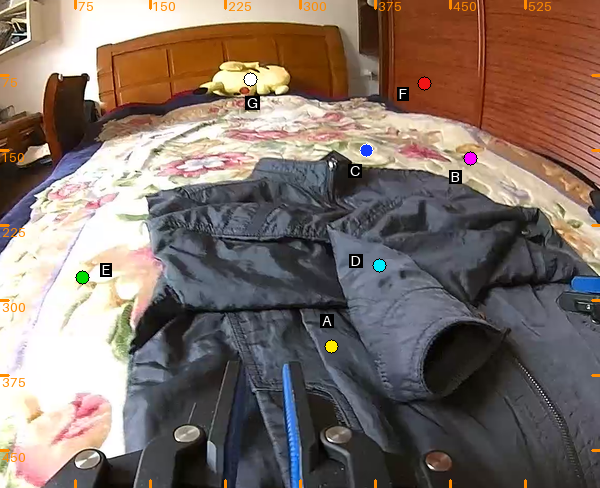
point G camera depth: 1531 mm
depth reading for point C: 769 mm
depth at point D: 236 mm
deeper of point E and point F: point F
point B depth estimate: 771 mm
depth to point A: 224 mm
